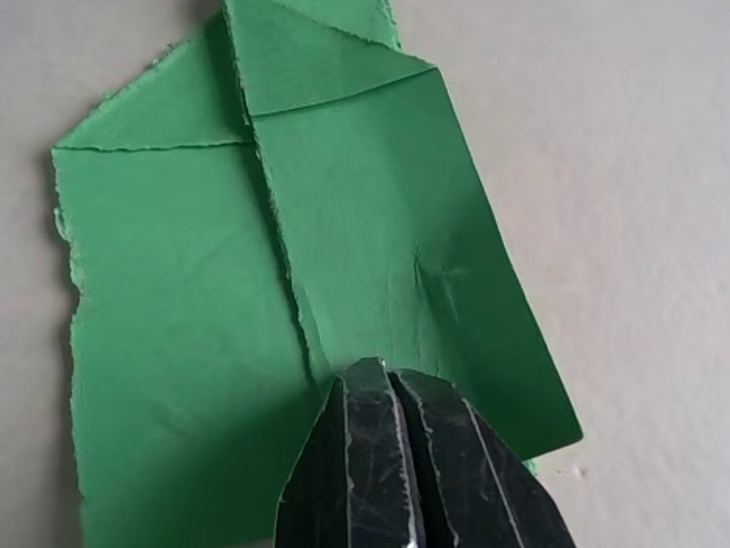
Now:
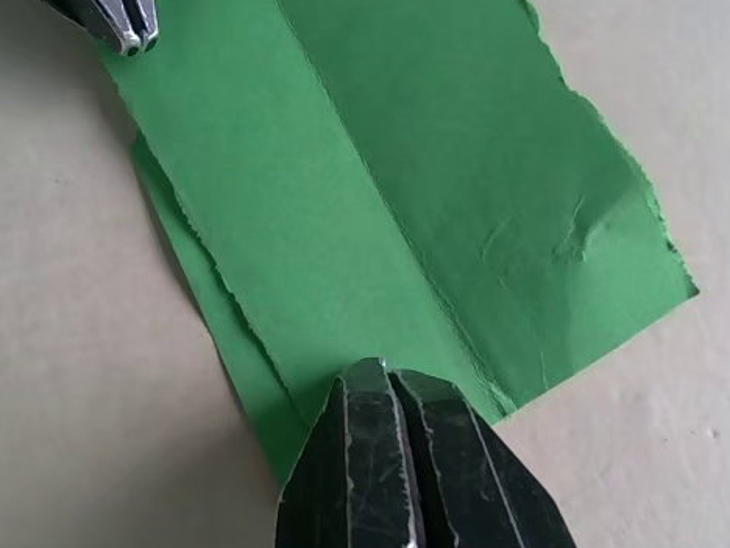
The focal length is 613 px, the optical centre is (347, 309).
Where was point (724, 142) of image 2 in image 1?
[604, 166]
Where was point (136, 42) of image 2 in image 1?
moved
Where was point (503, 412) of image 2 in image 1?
hidden
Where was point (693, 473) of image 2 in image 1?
hidden
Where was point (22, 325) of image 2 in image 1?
out of view
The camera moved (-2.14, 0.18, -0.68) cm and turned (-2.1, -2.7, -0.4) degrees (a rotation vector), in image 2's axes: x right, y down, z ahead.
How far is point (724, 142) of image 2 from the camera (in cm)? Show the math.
Match in image 1: (604, 166)
Lens distortion: small
Corrected for the turn = (604, 166) rotated by (2.1, 2.7, 0.4) degrees = (642, 141)
Shift in x = 642 - 724 = -82 px
Pixels from centre = 642 - 347 = 295 px
Depth = (focal length · move right - pixels from centre · move ahead) / shift = (613 · (-2.14) - 295 · (-0.68)) / (-82) = (-1311.82 - (-200.6)) / (-82) = -1111.22 / (-82) = 13.6 cm
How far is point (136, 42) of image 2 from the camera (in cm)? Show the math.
Match in image 1: it moved, so can't triangulate
Depth ≈ 10.4 cm
